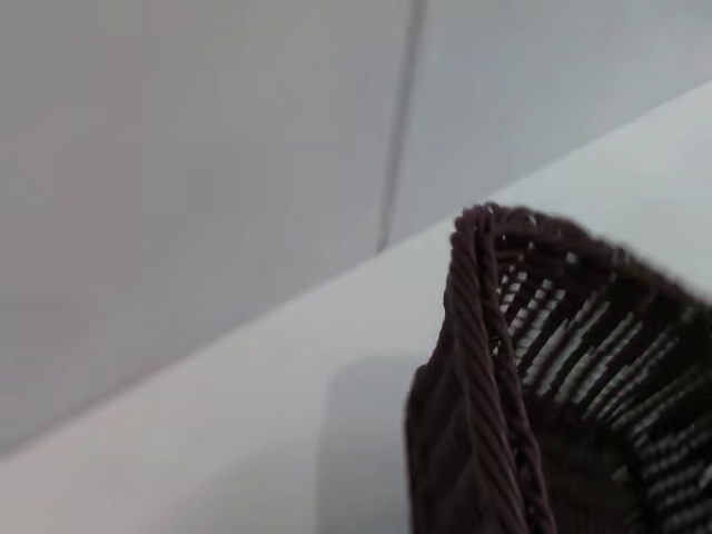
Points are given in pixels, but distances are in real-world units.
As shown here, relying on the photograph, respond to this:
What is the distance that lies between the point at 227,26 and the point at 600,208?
0.408 metres

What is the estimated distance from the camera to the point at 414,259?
0.561 meters

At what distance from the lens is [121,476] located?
16.77 inches

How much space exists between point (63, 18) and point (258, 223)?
0.184m

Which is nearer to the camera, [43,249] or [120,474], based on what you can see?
[43,249]

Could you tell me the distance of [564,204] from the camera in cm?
61.3

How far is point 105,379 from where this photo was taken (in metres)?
0.427

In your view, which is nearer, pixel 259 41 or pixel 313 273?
pixel 259 41

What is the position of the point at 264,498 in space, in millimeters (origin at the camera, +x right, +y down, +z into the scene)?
(-51, 140, 415)

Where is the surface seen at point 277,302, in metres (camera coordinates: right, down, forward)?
(-0.053, 0.024, 0.507)

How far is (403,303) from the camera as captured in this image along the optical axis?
531mm

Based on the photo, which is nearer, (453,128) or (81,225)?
(81,225)

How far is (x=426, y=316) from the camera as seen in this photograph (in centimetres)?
52.1

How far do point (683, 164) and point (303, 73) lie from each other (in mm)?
454

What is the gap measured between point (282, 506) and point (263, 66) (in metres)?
0.256

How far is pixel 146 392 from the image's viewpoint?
0.463 m

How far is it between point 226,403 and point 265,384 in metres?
0.030

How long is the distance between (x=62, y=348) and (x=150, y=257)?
0.071 metres

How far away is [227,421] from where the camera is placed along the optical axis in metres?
0.456

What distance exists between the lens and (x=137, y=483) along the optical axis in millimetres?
422

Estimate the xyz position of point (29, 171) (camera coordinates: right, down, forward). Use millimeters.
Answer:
(-140, -43, 301)
